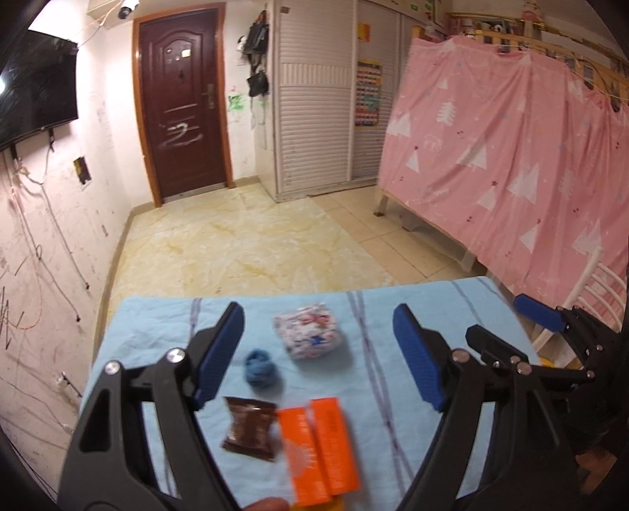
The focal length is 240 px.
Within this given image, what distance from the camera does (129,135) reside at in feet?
5.21

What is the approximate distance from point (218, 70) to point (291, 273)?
199.4cm

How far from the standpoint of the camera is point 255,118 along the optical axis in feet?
6.49

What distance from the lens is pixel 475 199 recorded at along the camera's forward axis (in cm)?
118.6

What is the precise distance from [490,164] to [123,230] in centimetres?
281.6

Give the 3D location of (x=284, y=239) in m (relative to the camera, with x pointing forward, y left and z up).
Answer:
(1.712, 0.238, 0.065)

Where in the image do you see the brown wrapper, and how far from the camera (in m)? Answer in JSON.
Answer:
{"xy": [250, 429], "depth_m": 0.155}

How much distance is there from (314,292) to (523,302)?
1.20m

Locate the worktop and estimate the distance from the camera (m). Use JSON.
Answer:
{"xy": [433, 311], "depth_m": 0.290}

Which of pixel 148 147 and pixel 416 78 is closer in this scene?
pixel 416 78

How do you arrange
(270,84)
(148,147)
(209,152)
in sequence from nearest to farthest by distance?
(270,84), (148,147), (209,152)

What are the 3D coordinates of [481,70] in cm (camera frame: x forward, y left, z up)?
(90.1, -97.9, 106.5)

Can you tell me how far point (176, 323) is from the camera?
25.6 centimetres

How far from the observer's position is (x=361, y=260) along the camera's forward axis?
1.55 m

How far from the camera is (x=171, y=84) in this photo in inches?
61.69

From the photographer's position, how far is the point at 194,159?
212.3 cm

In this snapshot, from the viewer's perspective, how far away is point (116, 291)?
1.19m

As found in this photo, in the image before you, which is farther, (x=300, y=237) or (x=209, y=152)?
(x=209, y=152)

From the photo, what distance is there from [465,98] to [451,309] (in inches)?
57.36
